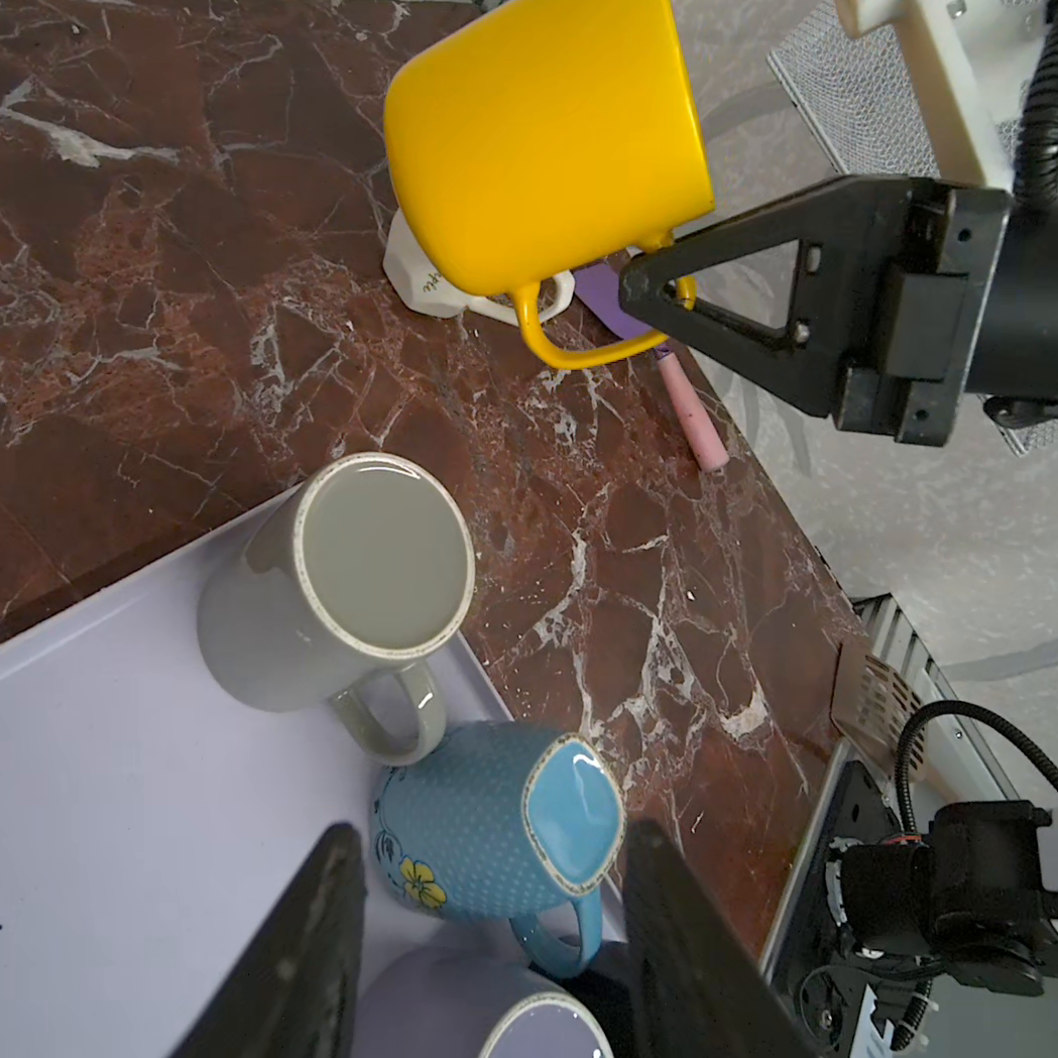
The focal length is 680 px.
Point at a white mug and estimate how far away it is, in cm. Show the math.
Pixel: (341, 594)
Opposite edges: (245, 546), (452, 636)
Size in pixels = sqrt((452 - 245)^2 + (636 - 546)^2) = 226 px
Actual size: about 8.6 cm
Depth = focal length * actual size / size in pixels = 680 * 8.6 / 226 = 25.9 cm
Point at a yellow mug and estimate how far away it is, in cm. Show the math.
Pixel: (543, 128)
Opposite edges: (400, 202), (699, 128)
Size in pixels = sqrt((699 - 400)^2 + (202 - 128)^2) = 308 px
Actual size: about 9.4 cm
Depth = focal length * actual size / size in pixels = 680 * 9.4 / 308 = 20.8 cm
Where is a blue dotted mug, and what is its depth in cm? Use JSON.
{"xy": [495, 821], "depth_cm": 26.5}
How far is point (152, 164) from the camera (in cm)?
38.8
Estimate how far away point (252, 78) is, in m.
0.456
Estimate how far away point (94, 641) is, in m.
0.287
